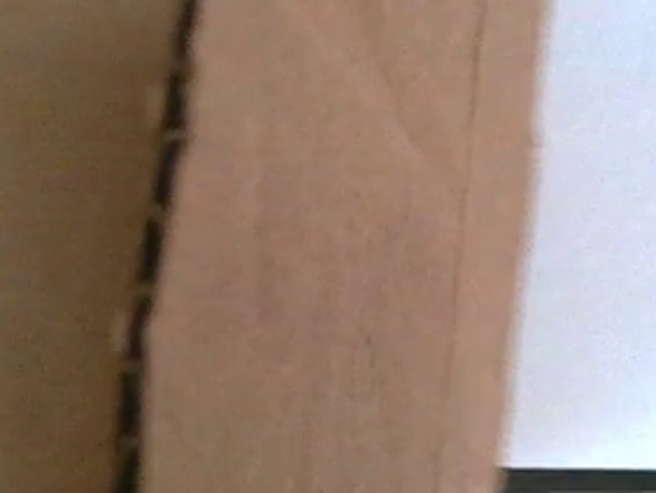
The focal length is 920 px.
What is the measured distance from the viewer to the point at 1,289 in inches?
4.49

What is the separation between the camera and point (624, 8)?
0.508 ft

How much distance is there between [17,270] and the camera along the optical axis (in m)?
0.115

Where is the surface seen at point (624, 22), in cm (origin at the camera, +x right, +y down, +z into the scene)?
(4.9, -3.7, 15.4)

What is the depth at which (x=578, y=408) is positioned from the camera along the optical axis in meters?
0.145

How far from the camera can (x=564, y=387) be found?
5.67 inches

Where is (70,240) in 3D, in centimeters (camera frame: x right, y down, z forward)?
(-3.3, -0.1, 11.8)

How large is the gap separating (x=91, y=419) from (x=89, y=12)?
53mm

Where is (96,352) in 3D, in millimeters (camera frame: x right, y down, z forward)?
(-30, 14, 118)

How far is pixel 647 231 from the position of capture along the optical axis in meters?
0.153

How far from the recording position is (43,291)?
0.380 ft

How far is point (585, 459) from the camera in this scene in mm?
144

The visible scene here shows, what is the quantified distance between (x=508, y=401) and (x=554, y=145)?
4.1 centimetres

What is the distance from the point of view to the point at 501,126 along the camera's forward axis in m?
0.139
